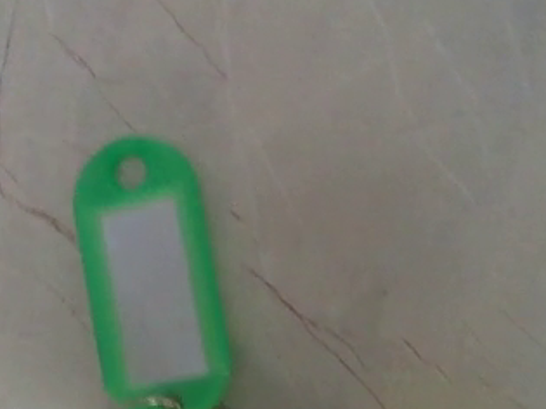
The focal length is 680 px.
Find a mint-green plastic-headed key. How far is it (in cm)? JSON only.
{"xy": [160, 331], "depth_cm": 11.2}
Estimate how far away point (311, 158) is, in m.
0.111
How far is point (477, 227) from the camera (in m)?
0.106
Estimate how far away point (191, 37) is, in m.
0.115
